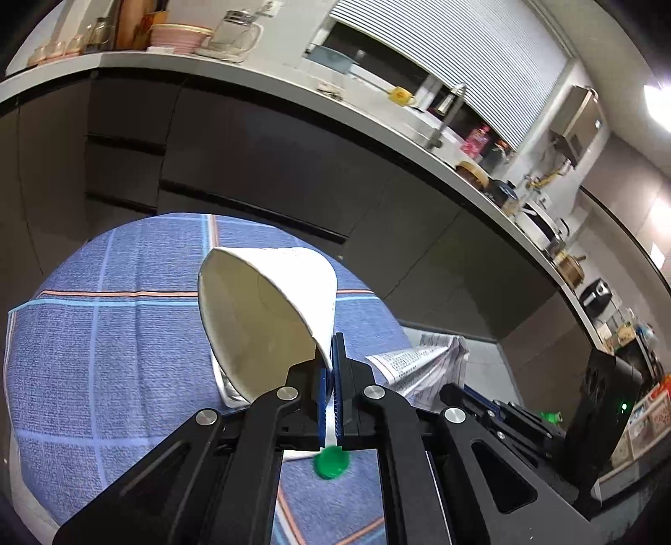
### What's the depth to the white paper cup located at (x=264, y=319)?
14.0 centimetres

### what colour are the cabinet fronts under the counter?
The cabinet fronts are dark grey.

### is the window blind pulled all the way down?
No, there's a gap below it.

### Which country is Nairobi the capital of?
Nairobi is the capital of Kenya.

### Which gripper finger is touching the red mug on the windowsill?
Neither, the mug by the window is yellow and the gripper is nowhere near it.

